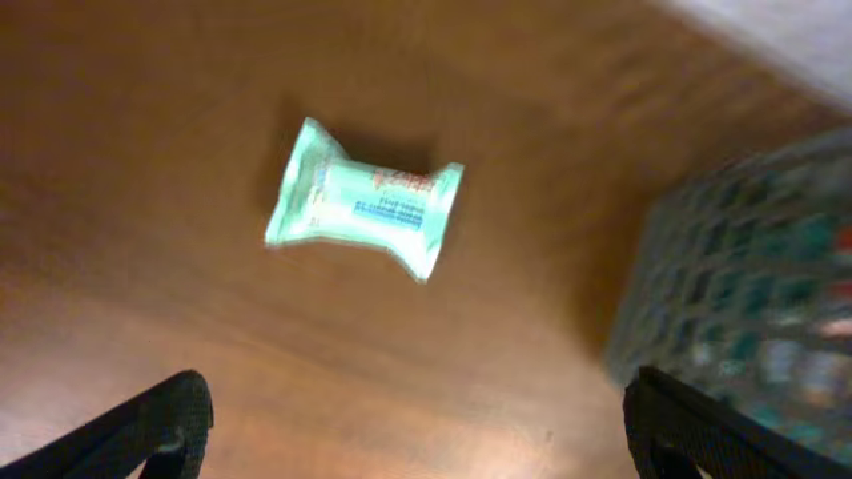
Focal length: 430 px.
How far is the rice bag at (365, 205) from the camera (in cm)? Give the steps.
Physical span ≈ 12.3 cm
Endpoints: (283, 180), (443, 229)
Apparent span = √((443 - 283)² + (229 - 180)²) = 167 px
Depth = focal length · physical span / apparent span = 430 · 12.3 / 167 = 31.7 cm
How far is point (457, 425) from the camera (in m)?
0.36
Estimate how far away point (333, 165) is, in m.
0.31
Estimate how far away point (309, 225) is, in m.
0.32
